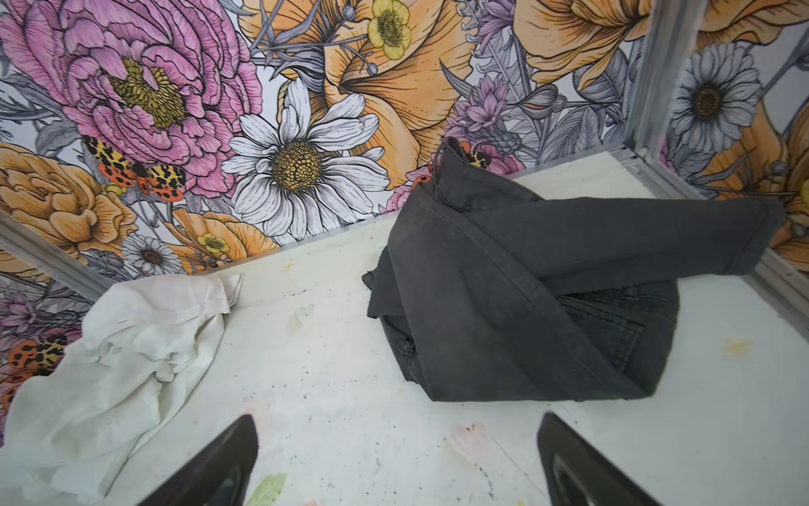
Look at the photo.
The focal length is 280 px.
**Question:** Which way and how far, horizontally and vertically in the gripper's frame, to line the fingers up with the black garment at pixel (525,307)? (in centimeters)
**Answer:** right: 11.7 centimeters, down: 5.5 centimeters

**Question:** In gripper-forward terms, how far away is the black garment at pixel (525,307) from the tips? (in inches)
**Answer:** approx. 5.8 inches

